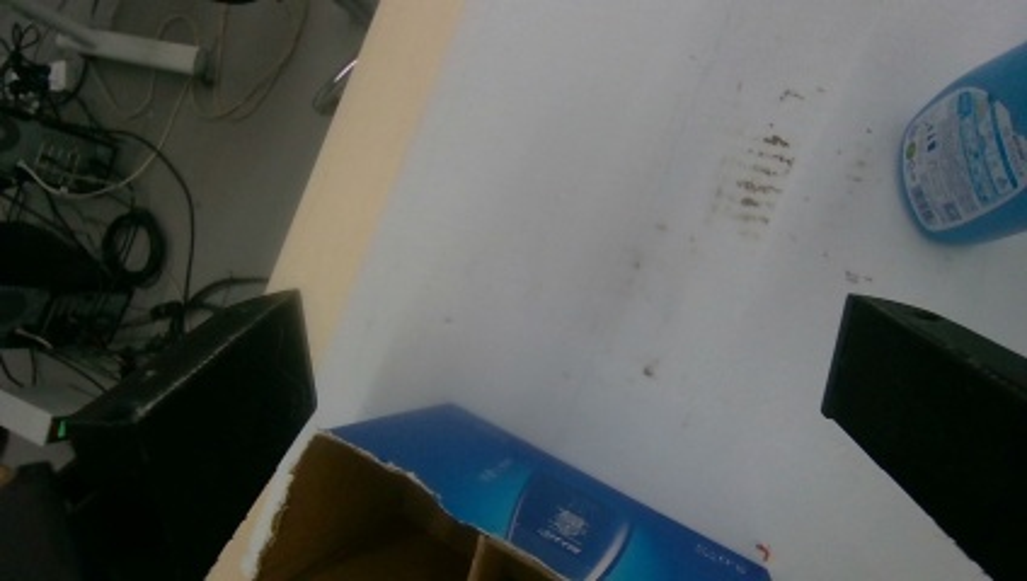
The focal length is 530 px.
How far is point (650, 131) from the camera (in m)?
0.38
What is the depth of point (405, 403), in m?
0.41
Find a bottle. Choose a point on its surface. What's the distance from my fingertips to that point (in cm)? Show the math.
Where the fingertips would meet: at (561, 321), depth ≈ 11.2 cm
Bottle: at (965, 144), depth ≈ 26.2 cm
Ahead = object depth − fingertip depth = 26.2 − 11.2 = 15.0 cm
Right of the fingertips ≈ 21.8 cm
Down from the fingertips ≈ -8.0 cm
Straight-line distance = √(ahead² + right² + down²) = √(15.0² + 21.8² + (-8.0)²) = 27.6 cm
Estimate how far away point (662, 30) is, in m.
0.38
